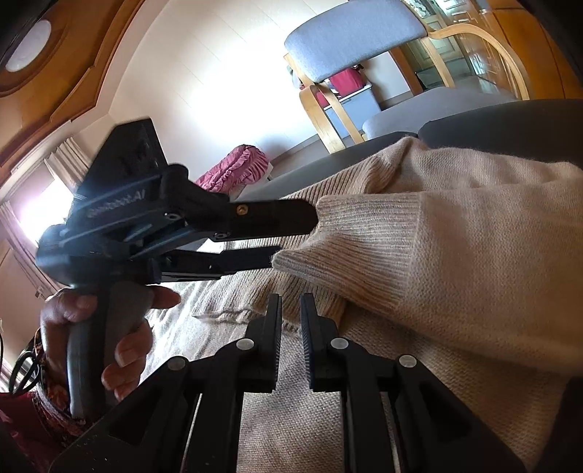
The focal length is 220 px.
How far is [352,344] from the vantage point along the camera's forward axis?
75 millimetres

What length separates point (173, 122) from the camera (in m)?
2.539

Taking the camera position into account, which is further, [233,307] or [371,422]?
[233,307]

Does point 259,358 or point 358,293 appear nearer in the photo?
point 259,358

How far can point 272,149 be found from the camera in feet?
8.611

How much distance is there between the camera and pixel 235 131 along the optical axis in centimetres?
252.4

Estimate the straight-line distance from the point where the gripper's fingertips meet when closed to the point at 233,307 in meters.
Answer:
0.089

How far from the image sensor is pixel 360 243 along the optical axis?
0.126 m

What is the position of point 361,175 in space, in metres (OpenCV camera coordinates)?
(0.067, -0.060, 0.189)

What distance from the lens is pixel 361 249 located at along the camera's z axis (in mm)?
125

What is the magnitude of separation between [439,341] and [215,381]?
10.5cm

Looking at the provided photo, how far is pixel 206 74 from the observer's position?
1958 millimetres

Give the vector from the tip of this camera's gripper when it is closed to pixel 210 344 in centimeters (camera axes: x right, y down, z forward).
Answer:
(-7.9, 6.7, 7.1)

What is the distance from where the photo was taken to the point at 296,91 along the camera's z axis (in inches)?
77.95

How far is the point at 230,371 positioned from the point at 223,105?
9.447ft

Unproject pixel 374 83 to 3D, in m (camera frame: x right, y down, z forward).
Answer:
(0.854, -1.551, 1.652)

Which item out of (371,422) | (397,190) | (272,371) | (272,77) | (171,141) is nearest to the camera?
(371,422)

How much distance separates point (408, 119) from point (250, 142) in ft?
8.174

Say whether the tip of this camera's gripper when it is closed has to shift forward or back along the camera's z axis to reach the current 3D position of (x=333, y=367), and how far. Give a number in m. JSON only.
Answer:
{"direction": "back", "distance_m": 0.061}

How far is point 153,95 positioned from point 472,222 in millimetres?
3535

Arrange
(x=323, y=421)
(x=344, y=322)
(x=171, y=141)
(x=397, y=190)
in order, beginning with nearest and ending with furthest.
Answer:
1. (x=323, y=421)
2. (x=344, y=322)
3. (x=397, y=190)
4. (x=171, y=141)

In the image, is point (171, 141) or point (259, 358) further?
point (171, 141)

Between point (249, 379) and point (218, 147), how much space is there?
3.133 meters

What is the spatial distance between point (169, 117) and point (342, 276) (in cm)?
340.3

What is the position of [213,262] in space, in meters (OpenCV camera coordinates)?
(-0.057, 0.016, 0.168)

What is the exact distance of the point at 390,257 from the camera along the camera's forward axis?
0.371 feet

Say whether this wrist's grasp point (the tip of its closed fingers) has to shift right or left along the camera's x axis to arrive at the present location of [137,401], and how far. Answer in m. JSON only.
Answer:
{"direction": "left", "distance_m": 0.046}
